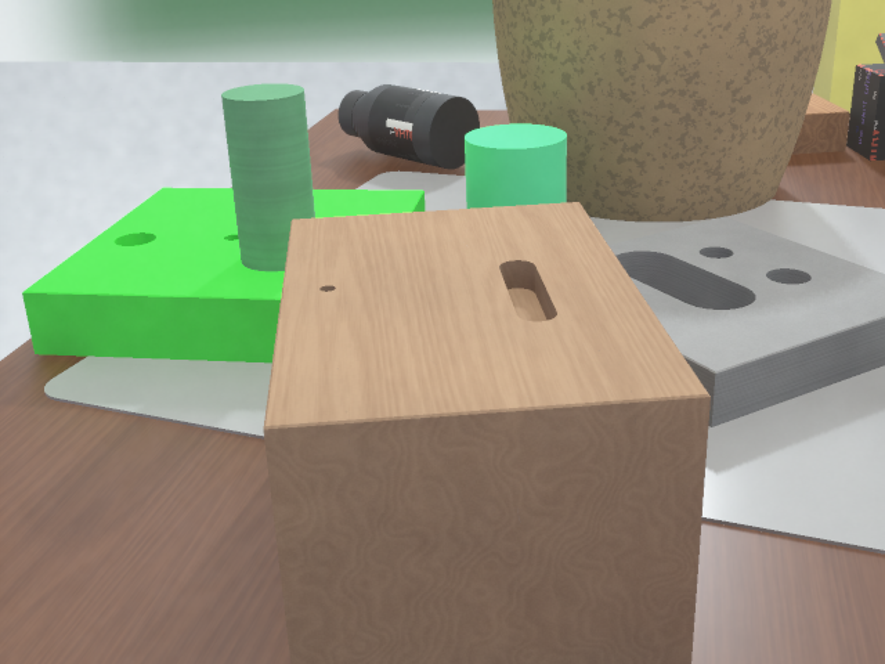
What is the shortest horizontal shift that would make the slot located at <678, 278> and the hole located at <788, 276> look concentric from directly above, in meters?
0.043

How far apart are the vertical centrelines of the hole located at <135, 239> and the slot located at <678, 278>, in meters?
0.234

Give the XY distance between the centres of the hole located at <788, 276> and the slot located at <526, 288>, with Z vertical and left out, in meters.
0.174

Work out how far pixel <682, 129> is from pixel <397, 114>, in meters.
0.198

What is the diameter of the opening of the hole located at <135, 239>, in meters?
0.018

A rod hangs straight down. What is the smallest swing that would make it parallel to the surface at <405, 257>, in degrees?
90

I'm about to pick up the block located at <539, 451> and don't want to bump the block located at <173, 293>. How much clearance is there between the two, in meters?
0.038

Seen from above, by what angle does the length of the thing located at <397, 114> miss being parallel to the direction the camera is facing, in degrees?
44

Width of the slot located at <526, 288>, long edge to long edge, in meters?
0.010

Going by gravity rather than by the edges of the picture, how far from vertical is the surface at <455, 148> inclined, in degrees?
0

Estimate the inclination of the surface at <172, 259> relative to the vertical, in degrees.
90

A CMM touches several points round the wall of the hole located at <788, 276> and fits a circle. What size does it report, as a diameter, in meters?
0.017

